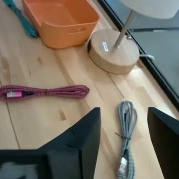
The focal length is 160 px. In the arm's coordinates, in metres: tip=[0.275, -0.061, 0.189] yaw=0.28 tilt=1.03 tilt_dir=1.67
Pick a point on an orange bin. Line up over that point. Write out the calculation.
Orange bin: at (61, 20)
Spot straight below the gripper: (83, 170)
Offset right in the image ≈ -0.109 m
Offset up in the image ≈ 0.379 m
Image right, in the arm's axes = (cos(yaw), sin(yaw)) = (cos(0.28), sin(0.28)) = (0.961, 0.276)
Image up, in the arm's axes = (-sin(yaw), cos(yaw)) = (-0.276, 0.961)
Move = offset right * image right + offset up * image up = -0.109 * (0.961, 0.276) + 0.379 * (-0.276, 0.961) = (-0.209, 0.334) m
Goal = tip + move = (0.275, -0.061) + (-0.209, 0.334) = (0.066, 0.273) m
Distance to move = sqrt((-0.209)^2 + 0.334^2) = 0.394 m
Already lined up (within 0.02 m)? 0.394 >= 0.02, so no
